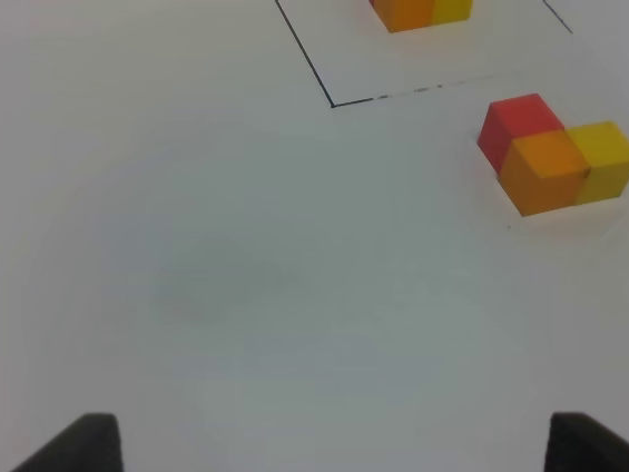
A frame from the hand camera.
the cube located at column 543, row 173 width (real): 0.06 m
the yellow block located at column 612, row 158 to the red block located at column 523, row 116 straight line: 0.07 m
